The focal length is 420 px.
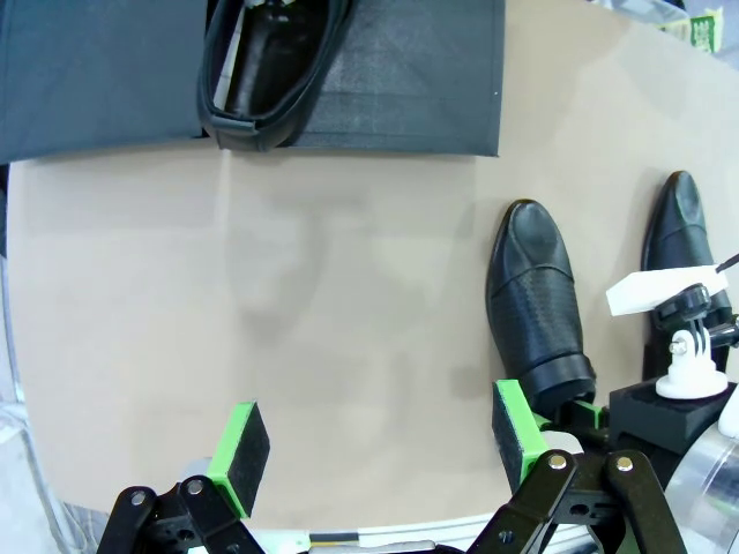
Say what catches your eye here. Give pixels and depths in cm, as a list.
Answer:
- black stand [404,81]: 28.5 cm

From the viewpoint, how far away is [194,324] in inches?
14.06

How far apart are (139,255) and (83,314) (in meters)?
0.088

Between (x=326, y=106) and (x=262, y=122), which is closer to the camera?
(x=262, y=122)

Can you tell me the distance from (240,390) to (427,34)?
1.128ft

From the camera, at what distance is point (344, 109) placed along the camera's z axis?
0.944 ft

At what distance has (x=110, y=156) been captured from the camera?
0.329 meters

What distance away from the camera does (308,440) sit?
1.251 ft

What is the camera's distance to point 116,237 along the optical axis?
33.9 centimetres

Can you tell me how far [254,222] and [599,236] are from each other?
0.344 metres

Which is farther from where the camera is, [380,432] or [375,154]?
[380,432]

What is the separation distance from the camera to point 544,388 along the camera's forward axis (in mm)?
317

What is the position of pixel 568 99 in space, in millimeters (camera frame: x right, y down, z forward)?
(205, -192, 375)

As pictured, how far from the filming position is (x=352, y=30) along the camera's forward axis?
0.885 feet

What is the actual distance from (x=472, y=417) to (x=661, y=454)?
240mm

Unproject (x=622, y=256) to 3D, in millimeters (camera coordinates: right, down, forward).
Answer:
(274, -29, 401)

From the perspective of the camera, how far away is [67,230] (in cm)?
33.0

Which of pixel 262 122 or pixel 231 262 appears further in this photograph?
pixel 231 262
